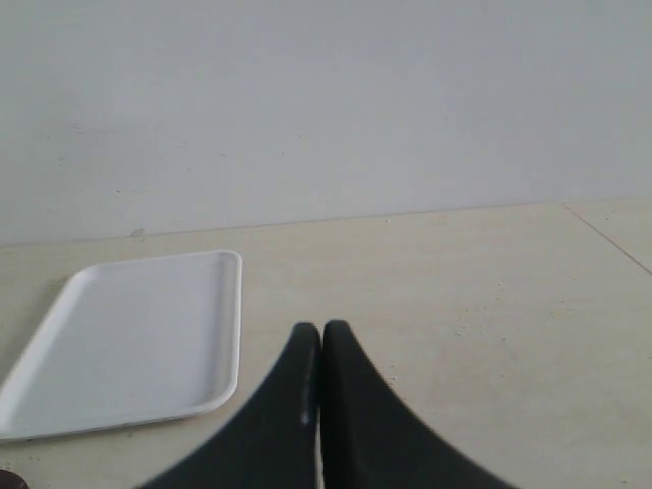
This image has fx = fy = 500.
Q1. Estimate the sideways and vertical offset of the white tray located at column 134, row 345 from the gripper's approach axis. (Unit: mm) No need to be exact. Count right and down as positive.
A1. (-171, 198)

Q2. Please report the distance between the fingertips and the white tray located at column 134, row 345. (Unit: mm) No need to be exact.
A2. 399

